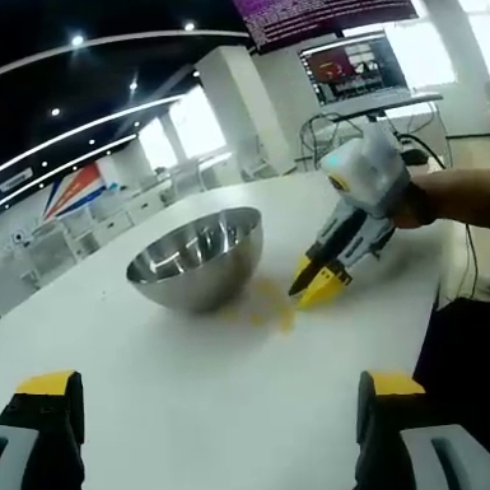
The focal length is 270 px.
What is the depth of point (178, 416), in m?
0.20
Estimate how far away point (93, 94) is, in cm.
357.7
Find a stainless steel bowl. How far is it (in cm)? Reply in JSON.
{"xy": [209, 279], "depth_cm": 27.4}
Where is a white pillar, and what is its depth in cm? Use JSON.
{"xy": [238, 96], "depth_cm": 361.5}
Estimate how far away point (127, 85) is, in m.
3.85
